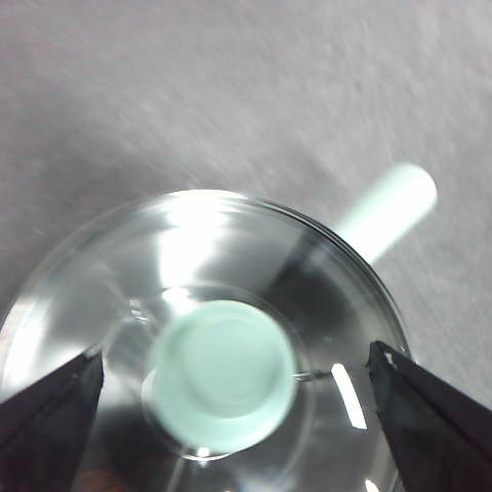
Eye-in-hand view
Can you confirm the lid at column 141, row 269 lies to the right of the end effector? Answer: nope
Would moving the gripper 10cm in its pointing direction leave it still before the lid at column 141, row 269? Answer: nope
